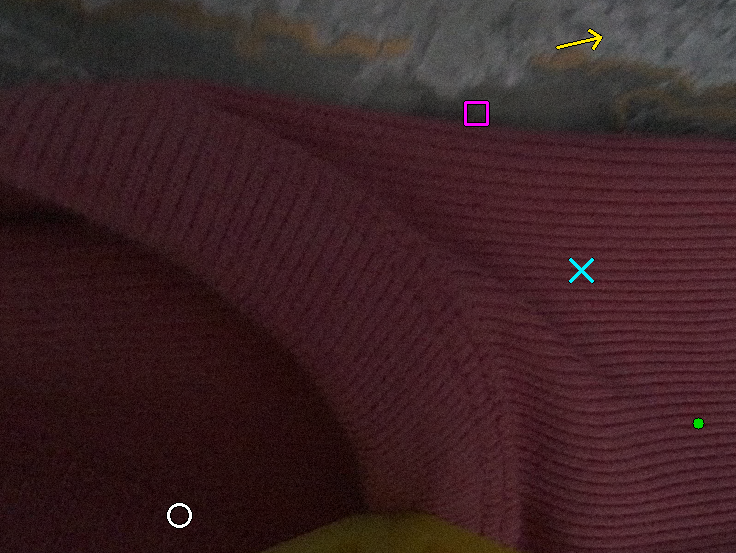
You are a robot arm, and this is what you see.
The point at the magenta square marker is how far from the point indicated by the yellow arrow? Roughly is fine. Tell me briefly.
About 19 mm apart.
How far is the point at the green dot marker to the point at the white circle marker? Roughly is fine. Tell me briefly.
75 mm or so.
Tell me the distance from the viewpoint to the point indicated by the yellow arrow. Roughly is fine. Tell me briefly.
About 91 mm from the camera.
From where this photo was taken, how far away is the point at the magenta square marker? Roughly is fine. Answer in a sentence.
The camera is 90 mm from the point at the magenta square marker.
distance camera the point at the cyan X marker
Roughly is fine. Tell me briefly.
95 mm, roughly.
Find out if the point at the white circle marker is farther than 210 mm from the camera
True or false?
false
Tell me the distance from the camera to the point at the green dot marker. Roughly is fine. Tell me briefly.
107 mm or so.
